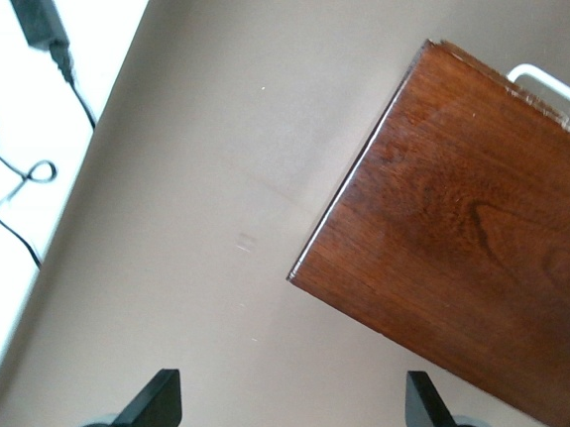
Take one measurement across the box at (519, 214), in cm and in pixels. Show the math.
Actual span ≈ 25.2 cm
Edges: (433, 361), (569, 131)
Span in the image = √((569 - 433)² + (361 - 131)²) = 267 px
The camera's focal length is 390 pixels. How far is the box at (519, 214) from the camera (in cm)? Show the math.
Depth = focal length × actual span / span in the image = 390 × 25.2 / 267 = 36.8 cm
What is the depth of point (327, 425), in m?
0.666
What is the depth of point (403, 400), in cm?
64.5
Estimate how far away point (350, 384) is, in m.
0.645
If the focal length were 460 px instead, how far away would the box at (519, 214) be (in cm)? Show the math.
Depth = focal length × actual span / span in the image = 460 × 25.2 / 267 = 43.4 cm
